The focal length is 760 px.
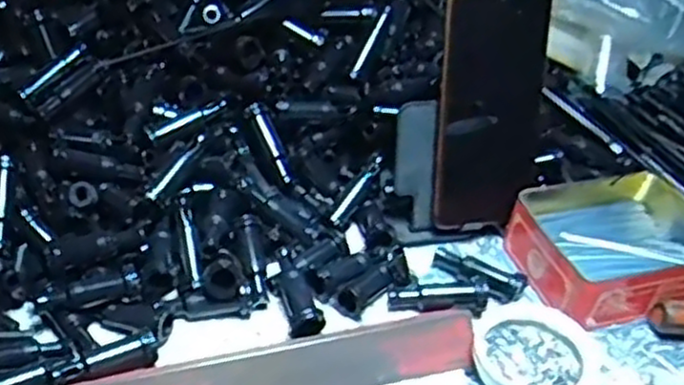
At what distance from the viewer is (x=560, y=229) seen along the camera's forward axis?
0.592 m

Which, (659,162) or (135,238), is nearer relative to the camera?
(135,238)

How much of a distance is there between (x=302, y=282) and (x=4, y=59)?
0.306 meters

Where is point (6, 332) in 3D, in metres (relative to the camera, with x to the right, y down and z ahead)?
(-0.220, 0.091, 0.471)

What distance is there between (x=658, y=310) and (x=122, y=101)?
419 mm

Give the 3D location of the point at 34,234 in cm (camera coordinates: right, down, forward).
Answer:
(-21.6, 2.9, 51.4)

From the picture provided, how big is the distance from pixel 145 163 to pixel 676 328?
388mm

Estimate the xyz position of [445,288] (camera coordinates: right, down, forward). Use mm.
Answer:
(70, 67, 531)

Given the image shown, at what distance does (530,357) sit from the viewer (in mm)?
498

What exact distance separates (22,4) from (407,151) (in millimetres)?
337

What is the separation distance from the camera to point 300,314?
1.644 feet

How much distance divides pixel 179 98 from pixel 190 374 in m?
0.239

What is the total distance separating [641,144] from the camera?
64.2 centimetres

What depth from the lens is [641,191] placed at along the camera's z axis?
622 mm

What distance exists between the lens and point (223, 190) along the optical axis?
0.560 meters

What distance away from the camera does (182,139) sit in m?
0.564

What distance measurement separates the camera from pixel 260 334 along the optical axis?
504mm

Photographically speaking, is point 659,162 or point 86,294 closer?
point 86,294

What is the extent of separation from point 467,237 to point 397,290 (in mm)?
88

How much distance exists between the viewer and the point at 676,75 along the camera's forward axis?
71.6 cm
